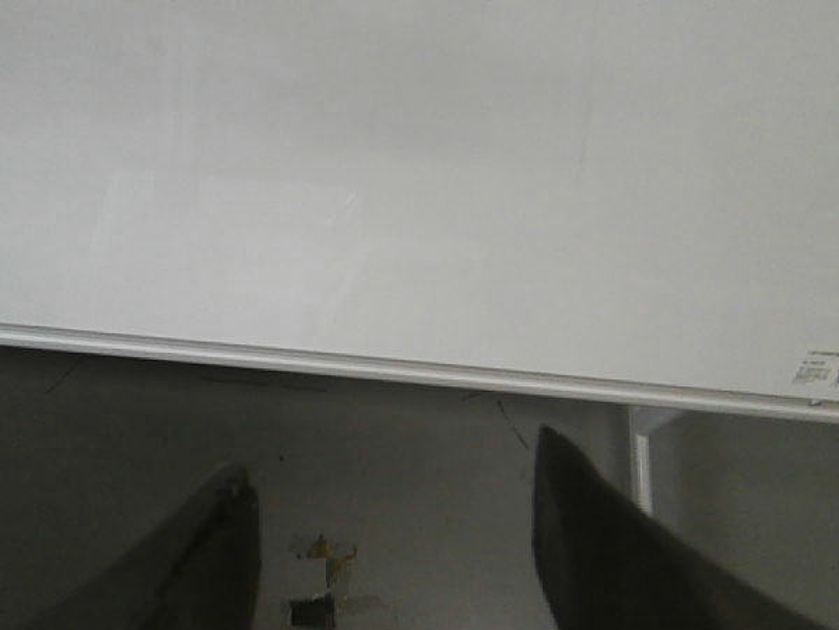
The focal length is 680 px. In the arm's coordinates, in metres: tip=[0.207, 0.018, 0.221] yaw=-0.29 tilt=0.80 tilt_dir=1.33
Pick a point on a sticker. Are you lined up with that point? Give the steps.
Sticker: at (814, 373)
Going straight down, the gripper lands at: (441, 622)
Gap right in the picture ≈ 0.221 m
Gap up in the picture ≈ 0.109 m
Picture right, in the arm's axes = (cos(yaw), sin(yaw)) = (cos(-0.29), sin(-0.29)) = (0.958, -0.286)
Picture up, in the arm's axes = (-sin(yaw), cos(yaw)) = (0.286, 0.958)
Move = gap right * picture right + gap up * picture up = 0.221 * (0.958, -0.286) + 0.109 * (0.286, 0.958) = (0.243, 0.041) m
Goal = tip + move = (0.207, 0.018) + (0.243, 0.041) = (0.450, 0.059) m
Length of the move = sqrt(0.243^2 + 0.041^2) = 0.246 m
Lined up (within 0.02 m)? 0.246 >= 0.02, so no
